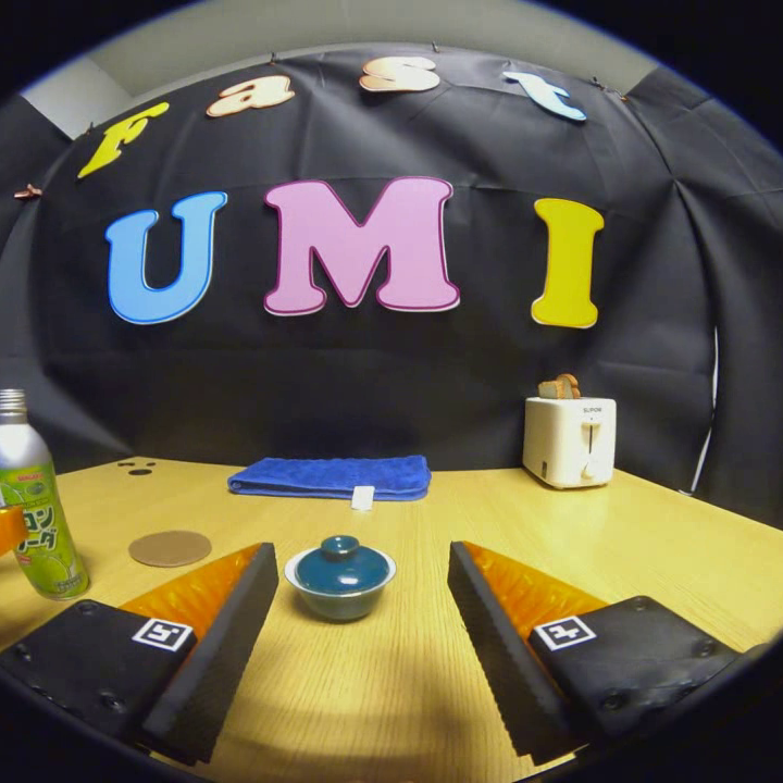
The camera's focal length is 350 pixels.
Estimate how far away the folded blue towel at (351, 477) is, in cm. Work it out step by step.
True size ≈ 36.4 cm
Edge pixels: (228, 477), (431, 477)
Size in the image = 431 − 228 = 203 px
Depth = focal length × true size / size in the image = 350 × 36.4 / 203 = 62.8 cm
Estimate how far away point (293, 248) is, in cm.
61.2
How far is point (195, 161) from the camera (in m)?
0.556
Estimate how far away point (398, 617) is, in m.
0.224
